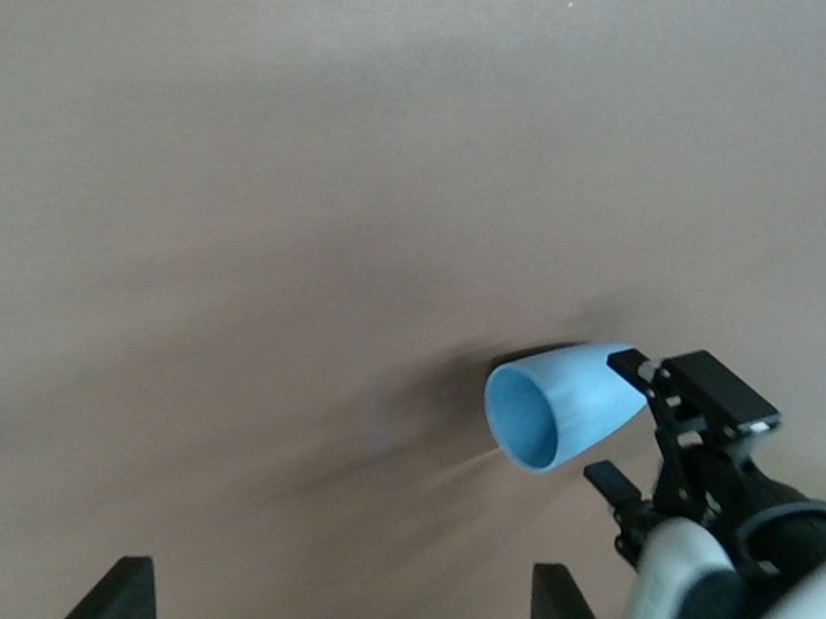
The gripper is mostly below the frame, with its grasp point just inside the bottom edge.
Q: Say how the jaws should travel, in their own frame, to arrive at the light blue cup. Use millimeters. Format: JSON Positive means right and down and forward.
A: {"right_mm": 120, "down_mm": -10, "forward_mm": 255}
